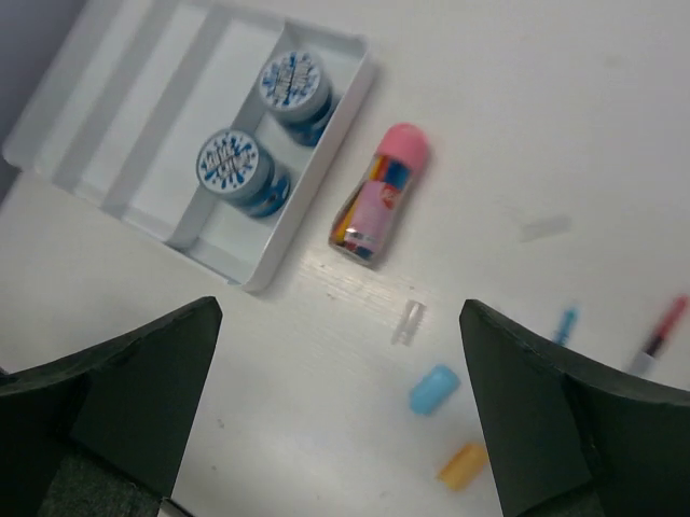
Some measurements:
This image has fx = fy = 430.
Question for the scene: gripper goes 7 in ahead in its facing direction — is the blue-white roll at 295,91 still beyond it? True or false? True
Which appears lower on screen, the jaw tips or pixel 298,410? Pixel 298,410
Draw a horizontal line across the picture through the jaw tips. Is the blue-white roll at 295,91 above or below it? Above
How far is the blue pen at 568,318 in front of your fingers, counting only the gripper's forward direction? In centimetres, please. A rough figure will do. About 11 cm
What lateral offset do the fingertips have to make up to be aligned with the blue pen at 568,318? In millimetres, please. 185 mm right
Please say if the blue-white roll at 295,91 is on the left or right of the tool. Left
